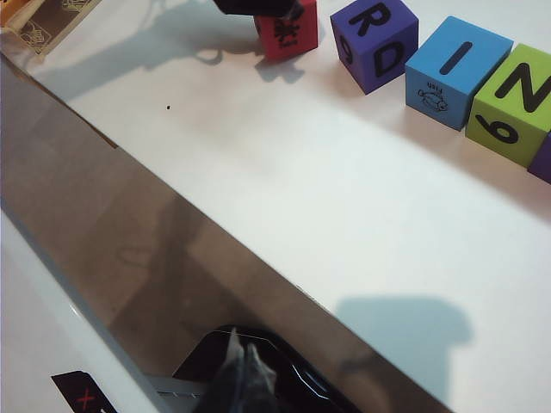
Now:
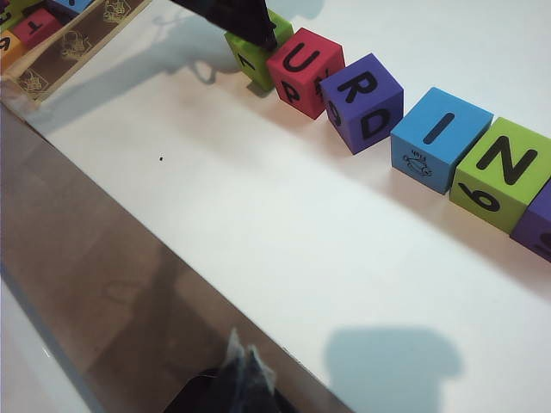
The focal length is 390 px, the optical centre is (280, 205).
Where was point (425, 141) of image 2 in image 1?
[442, 72]
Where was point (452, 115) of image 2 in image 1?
[470, 44]
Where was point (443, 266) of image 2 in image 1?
[458, 202]
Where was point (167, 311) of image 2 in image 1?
[181, 272]
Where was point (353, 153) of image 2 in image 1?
[365, 93]
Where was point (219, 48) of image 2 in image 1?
out of view
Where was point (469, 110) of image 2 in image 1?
[488, 38]
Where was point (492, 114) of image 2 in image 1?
[511, 41]
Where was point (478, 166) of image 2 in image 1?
[496, 95]
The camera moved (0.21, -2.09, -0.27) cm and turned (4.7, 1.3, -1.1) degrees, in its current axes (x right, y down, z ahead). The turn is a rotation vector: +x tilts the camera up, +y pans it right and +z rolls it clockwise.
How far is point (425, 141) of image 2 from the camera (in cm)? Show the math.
In image 1: (442, 72)
Lens distortion: small
Without the rotation = (442, 72) rotated by (-4.7, -1.3, 1.1) degrees = (430, 111)
Parallax in y = 111 - 141 = -30 px
Pixels from centre = 111 - 205 = -94 px
Depth = (focal length * move down - pixels from centre * move ahead) / parallax = (390 * (-2.09) - (-94) * (-0.27)) / (-30) = (-815.1 - 25.38) / (-30) = -840.48 / (-30) = 28.0 cm
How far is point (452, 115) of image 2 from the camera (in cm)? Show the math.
In image 1: (470, 44)
Lens distortion: small
Without the rotation = (470, 44) rotated by (-4.7, -1.3, 1.1) degrees = (456, 85)
Parallax in y = 85 - 115 = -30 px
Pixels from centre = 85 - 205 = -120 px
Depth = (focal length * move down - pixels from centre * move ahead) / parallax = (390 * (-2.09) - (-120) * (-0.27)) / (-30) = (-815.1 - 32.4) / (-30) = -847.5 / (-30) = 28.2 cm
